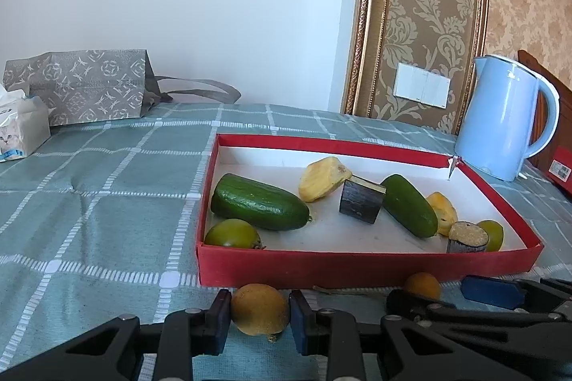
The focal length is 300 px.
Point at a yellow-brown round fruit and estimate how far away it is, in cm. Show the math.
Pixel: (260, 309)
Opposite edges: (259, 284), (259, 335)
Span in pixels = 335 - 284 = 51 px
True span ≈ 2.5 cm
Depth = focal length * true span / span in pixels = 300 * 2.5 / 51 = 14.7 cm
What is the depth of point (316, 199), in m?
0.272
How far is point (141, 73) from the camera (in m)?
0.410
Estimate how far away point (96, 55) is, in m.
0.370
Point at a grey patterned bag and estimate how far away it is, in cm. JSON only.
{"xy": [82, 83], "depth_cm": 39.2}
